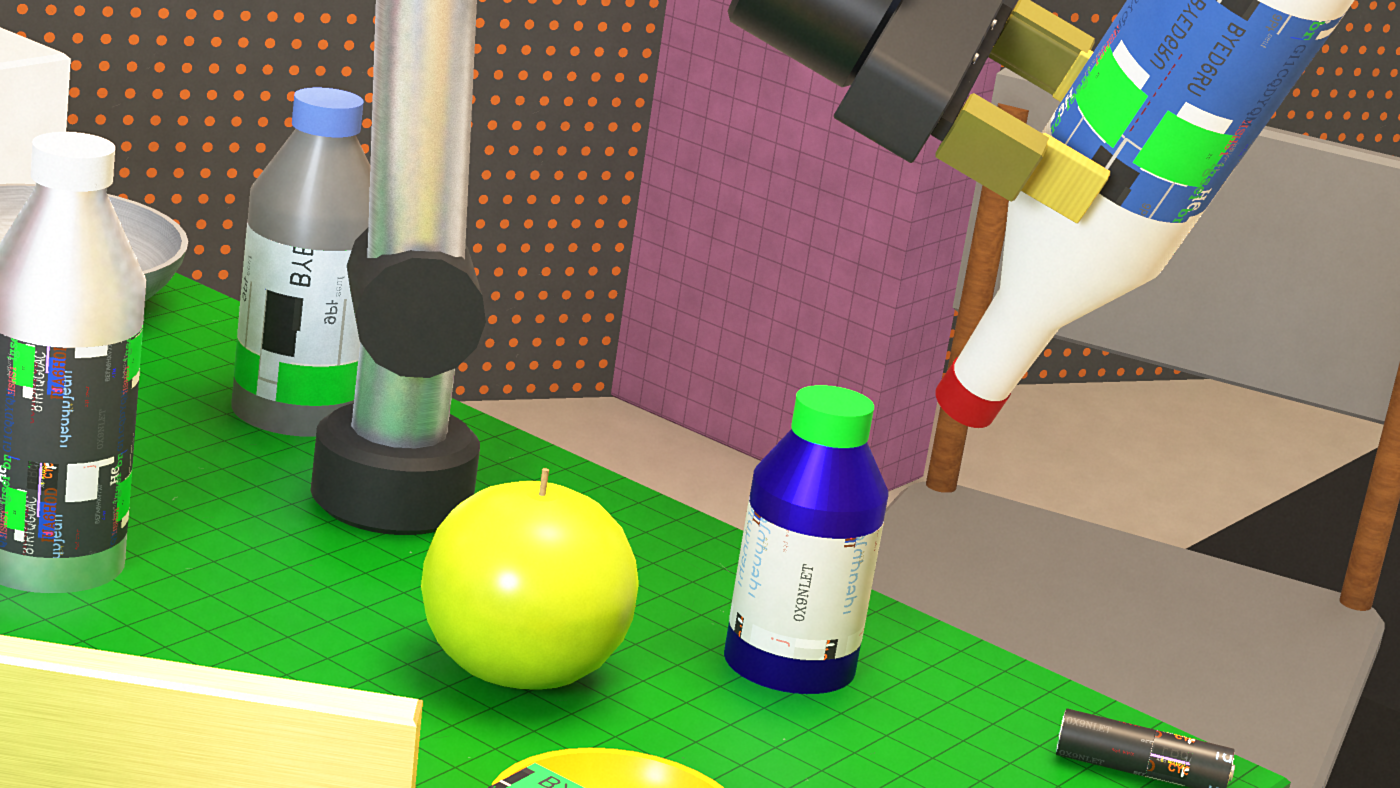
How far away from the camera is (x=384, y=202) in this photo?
112.9 centimetres

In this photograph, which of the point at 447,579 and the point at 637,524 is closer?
the point at 447,579

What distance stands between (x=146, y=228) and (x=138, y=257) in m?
0.016

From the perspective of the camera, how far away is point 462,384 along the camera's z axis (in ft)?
12.354

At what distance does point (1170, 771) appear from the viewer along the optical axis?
3.460 feet

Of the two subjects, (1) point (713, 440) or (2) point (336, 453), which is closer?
(2) point (336, 453)

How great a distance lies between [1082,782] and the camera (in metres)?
1.054

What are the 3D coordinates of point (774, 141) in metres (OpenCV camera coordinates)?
(0.096, -0.324, 3.602)

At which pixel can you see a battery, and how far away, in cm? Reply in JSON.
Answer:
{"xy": [1144, 751], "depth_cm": 105.5}

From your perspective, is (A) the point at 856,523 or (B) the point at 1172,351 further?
(B) the point at 1172,351

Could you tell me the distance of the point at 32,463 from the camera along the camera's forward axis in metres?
1.055

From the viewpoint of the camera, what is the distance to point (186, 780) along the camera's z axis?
605 millimetres

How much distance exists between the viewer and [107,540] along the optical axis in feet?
3.549

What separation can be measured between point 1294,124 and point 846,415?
323.2cm

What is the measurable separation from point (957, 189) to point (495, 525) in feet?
8.486

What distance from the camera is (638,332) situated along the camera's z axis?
12.503 feet

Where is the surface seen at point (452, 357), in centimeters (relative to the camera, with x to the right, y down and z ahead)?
(-10.1, -1.5, 114.4)

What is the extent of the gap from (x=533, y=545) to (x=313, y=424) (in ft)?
0.839
